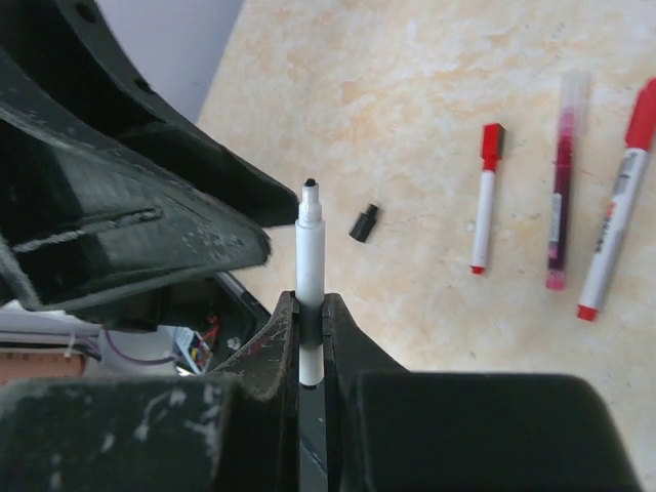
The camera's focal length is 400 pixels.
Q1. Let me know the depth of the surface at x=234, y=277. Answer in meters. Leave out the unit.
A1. 0.49

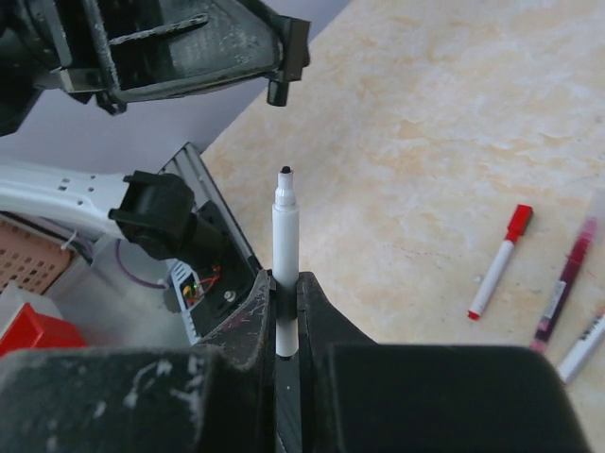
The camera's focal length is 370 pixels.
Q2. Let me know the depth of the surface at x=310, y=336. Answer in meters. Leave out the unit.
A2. 0.09

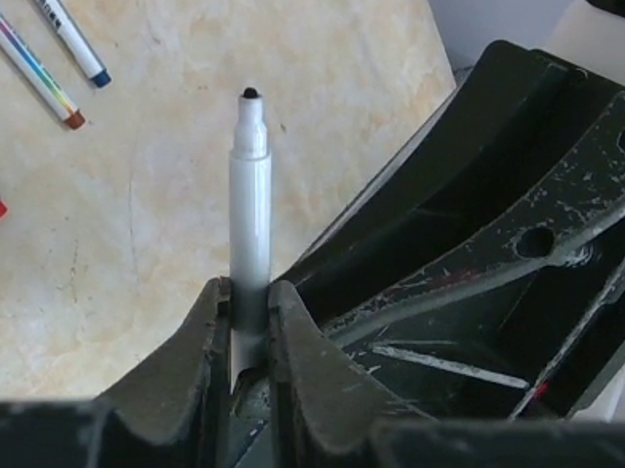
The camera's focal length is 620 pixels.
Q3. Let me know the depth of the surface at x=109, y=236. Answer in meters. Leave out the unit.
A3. 0.33

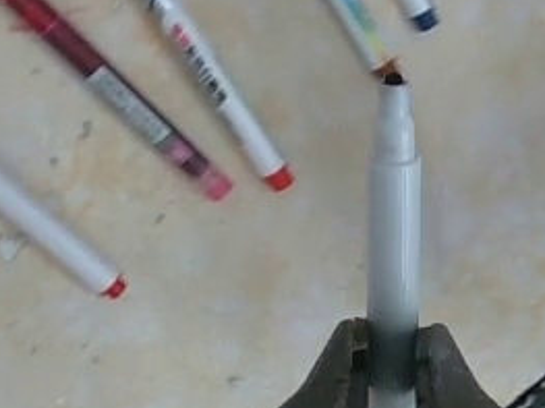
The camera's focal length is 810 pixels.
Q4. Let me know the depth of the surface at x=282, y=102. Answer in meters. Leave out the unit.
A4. 0.31

